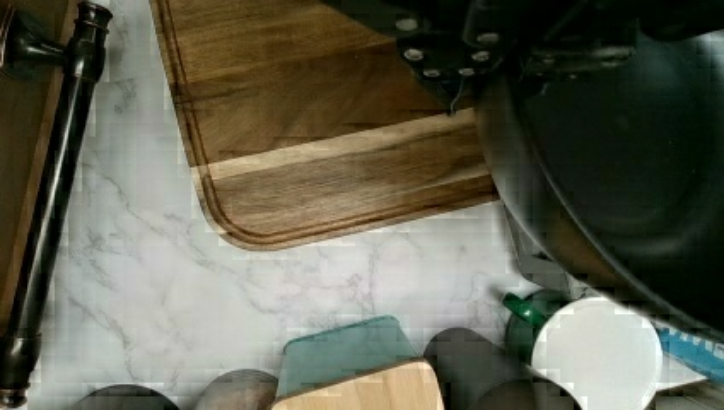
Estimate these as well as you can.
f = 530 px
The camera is 49 cm above the countertop.
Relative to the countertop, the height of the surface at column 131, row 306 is 0 cm.
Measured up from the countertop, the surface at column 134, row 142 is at 0 cm.
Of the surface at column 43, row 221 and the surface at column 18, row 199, the surface at column 43, row 221 is higher.
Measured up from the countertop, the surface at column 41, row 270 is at 8 cm.
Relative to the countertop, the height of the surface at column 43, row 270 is 8 cm.
